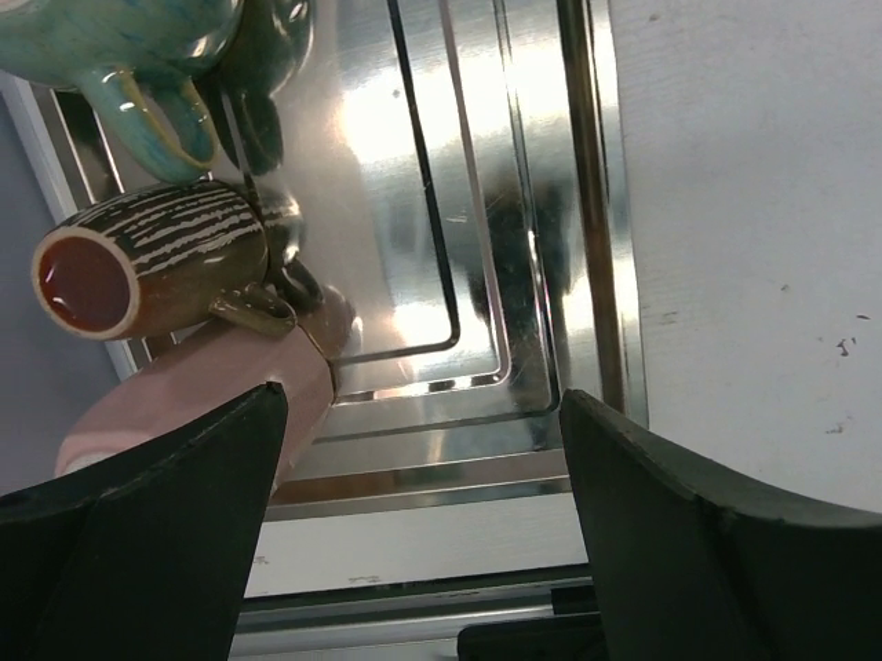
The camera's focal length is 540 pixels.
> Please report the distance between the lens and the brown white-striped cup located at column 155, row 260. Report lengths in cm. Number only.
19.5
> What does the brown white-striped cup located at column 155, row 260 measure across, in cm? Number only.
6.1
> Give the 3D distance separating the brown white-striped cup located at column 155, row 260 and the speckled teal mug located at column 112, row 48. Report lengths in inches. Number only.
2.8
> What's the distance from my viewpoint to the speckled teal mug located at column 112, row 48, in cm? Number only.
17.7
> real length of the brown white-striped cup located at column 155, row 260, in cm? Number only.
9.4
